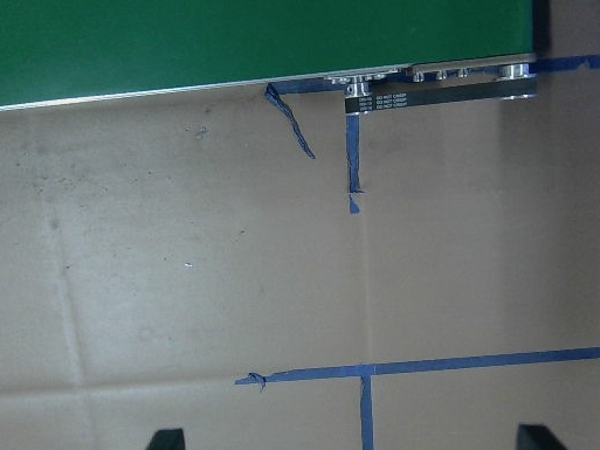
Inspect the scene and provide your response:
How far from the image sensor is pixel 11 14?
346 millimetres

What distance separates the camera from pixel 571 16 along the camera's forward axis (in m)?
0.408

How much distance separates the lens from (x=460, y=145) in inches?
16.87

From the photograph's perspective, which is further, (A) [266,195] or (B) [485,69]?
(A) [266,195]

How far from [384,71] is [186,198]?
0.614ft

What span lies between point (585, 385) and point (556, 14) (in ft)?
1.012

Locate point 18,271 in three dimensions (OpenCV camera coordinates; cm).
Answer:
(-23.4, 3.9, 45.4)

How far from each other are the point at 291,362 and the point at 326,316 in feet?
0.171

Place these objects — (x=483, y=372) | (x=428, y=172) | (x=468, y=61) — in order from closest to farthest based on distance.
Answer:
1. (x=468, y=61)
2. (x=428, y=172)
3. (x=483, y=372)

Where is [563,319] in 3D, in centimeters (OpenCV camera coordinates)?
(22.3, 8.0, 45.5)

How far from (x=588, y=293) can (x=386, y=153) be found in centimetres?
20.9

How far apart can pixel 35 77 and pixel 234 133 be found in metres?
0.142

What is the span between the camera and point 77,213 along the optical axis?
44.3 centimetres

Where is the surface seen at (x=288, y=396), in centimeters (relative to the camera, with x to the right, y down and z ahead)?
(-1.0, 15.1, 47.2)

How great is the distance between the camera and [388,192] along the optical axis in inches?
17.18

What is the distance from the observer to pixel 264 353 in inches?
18.30

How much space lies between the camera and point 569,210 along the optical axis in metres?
0.438

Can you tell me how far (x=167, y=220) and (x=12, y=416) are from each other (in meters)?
0.232

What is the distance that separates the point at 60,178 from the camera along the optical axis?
1.437ft

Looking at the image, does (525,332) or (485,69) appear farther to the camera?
(525,332)

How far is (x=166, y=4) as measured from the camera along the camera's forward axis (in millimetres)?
344

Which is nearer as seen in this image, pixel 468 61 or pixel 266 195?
pixel 468 61

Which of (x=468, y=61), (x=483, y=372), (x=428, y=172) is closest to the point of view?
(x=468, y=61)
